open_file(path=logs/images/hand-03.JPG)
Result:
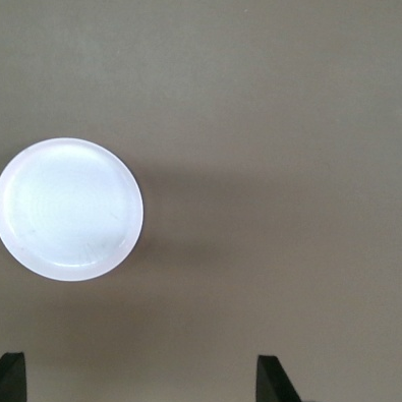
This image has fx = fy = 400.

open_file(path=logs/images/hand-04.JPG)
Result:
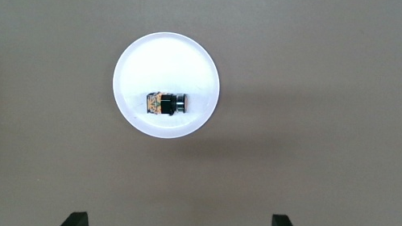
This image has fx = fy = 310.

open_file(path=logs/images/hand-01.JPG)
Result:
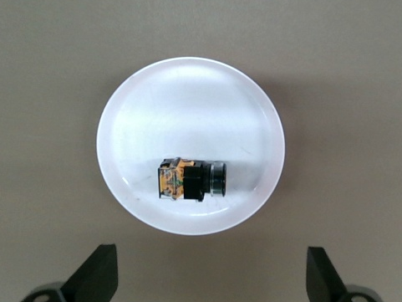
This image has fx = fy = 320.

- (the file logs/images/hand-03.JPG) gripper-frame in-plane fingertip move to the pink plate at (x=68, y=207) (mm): left: 118, up: 36
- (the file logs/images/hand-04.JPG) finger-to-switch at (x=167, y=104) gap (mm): 381
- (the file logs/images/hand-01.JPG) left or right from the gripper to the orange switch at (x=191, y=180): left
